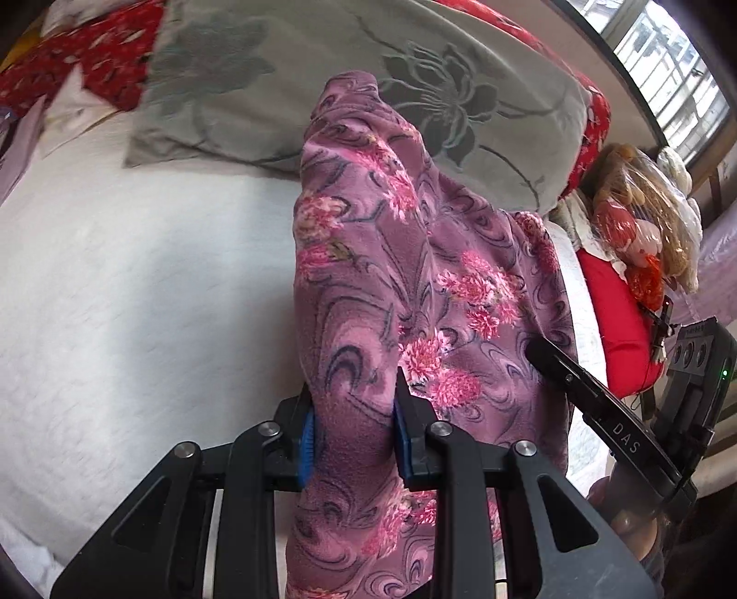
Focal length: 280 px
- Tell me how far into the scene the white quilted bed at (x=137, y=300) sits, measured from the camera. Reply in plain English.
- The depth of the white quilted bed at (x=137, y=300) is 17.2 cm.
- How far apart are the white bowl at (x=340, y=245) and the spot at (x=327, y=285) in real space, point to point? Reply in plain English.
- I can't see the white bowl here.
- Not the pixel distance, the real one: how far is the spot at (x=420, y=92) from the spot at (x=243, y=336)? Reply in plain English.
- A string stretched from the spot at (x=420, y=92) to the spot at (x=243, y=336) would measure 28.5 cm.
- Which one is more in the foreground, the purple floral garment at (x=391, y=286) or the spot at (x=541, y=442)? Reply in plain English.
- Of the two, the purple floral garment at (x=391, y=286) and the spot at (x=541, y=442), the one nearest the camera is the purple floral garment at (x=391, y=286).
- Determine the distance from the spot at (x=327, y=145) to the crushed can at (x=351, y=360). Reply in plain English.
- I can't spot any crushed can.
